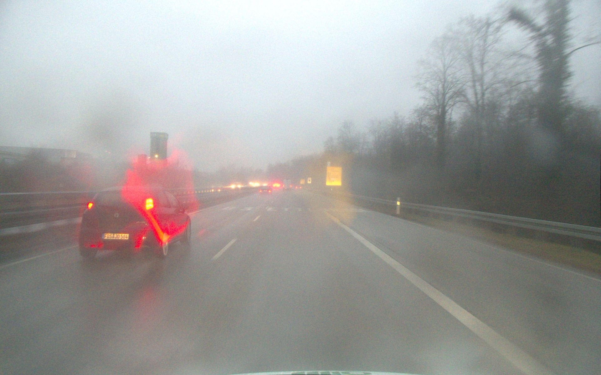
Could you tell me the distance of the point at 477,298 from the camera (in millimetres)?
7043

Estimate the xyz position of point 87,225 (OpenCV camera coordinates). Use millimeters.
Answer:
(-3610, 648, 8369)

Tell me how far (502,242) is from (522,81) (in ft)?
58.0

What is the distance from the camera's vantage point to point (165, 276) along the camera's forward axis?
27.5ft

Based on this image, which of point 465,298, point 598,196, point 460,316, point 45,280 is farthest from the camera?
point 598,196

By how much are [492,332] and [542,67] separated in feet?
88.5

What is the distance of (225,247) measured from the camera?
11972 millimetres

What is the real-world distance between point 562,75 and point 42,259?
92.8 feet

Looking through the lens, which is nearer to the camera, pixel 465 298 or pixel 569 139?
pixel 465 298

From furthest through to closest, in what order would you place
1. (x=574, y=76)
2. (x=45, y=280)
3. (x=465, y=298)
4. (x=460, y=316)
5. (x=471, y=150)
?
(x=471, y=150) > (x=574, y=76) > (x=45, y=280) > (x=465, y=298) > (x=460, y=316)

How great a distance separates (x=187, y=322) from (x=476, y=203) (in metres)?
27.4

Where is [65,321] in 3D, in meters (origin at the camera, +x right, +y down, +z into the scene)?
(-2.65, 1.44, 5.59)

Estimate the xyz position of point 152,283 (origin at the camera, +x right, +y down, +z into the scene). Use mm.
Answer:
(-2374, 1471, 7852)

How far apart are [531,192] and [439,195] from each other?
15.3 metres

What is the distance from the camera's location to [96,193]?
8.61m

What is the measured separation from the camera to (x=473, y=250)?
489 inches

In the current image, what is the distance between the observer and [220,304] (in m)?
6.45

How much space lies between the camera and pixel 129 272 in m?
8.40

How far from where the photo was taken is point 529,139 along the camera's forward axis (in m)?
29.3

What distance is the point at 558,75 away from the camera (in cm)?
2820

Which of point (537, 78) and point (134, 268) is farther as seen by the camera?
point (537, 78)

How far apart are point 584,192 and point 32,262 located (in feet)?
61.7

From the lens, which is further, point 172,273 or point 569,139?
point 569,139
